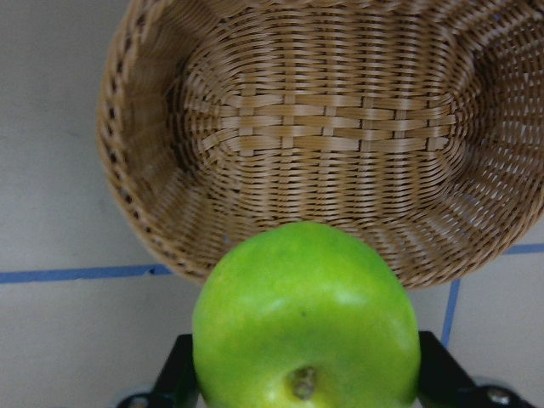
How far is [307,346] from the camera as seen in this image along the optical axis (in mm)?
121

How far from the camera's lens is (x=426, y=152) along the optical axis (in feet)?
1.15

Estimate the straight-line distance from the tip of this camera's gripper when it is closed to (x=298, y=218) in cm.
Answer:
19.1

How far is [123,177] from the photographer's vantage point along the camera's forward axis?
24.5 centimetres

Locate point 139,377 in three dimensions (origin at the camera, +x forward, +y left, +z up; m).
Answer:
(0.366, 0.124, -0.161)

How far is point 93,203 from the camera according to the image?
0.31 m

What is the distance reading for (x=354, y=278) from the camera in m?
0.12

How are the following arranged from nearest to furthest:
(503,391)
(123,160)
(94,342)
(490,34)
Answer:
(503,391) < (123,160) < (490,34) < (94,342)

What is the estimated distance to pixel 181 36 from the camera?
0.27 m

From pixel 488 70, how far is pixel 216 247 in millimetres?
276

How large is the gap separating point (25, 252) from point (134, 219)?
12.6 centimetres

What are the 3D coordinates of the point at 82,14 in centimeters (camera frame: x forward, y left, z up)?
(27.5, 13.3, 13.2)

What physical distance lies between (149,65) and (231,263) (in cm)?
16.7

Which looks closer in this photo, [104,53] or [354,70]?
[104,53]

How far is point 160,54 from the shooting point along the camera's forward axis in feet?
0.84

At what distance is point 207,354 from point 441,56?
313 mm

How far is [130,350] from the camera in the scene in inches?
14.02

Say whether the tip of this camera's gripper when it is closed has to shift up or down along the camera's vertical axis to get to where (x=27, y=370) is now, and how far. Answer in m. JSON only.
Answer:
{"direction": "down", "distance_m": 0.087}

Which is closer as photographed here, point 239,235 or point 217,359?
point 217,359

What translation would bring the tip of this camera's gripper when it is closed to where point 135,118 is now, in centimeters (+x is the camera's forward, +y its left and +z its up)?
(9.3, 10.0, 11.2)

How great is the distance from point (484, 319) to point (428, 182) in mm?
188

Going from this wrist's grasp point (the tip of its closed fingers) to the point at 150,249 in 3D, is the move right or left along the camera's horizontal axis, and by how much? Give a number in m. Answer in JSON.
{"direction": "left", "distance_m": 0.094}

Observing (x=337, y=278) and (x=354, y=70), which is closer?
(x=337, y=278)

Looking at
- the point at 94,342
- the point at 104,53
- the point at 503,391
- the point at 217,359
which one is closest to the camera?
the point at 503,391

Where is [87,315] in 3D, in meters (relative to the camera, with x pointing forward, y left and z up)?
(0.339, 0.160, -0.096)

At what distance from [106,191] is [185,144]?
2.89 inches

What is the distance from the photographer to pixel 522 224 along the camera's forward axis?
1.060ft
